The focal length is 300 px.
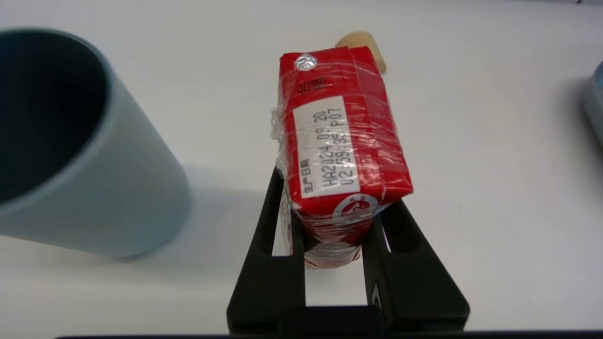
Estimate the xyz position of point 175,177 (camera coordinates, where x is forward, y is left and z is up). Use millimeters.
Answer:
(172, 74, -2)

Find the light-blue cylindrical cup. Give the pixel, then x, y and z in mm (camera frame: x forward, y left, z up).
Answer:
(118, 197), at (118, 73, -9)

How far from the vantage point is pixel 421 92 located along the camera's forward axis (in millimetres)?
250

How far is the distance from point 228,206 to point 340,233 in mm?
126

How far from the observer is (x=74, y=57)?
0.119 metres

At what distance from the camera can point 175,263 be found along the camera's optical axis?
181 mm

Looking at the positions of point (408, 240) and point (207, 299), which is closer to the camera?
point (408, 240)

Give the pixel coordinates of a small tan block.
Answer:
(365, 43)

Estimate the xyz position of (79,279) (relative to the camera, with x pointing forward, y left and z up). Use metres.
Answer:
(0.174, 0.131, -0.061)

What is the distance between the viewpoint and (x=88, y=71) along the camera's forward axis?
12.4 centimetres

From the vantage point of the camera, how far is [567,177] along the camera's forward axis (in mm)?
227

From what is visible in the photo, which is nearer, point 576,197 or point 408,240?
point 408,240

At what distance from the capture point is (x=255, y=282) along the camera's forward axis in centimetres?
6.9

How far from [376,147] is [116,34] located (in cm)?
27.4

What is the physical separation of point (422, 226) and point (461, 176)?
5.2 centimetres

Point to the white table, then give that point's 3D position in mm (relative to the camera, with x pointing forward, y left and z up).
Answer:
(471,212), at (209, -114, -27)

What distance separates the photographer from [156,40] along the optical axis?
0.252 m

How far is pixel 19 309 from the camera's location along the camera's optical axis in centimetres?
16.6

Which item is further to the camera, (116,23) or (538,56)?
(538,56)

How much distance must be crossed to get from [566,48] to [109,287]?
420 millimetres
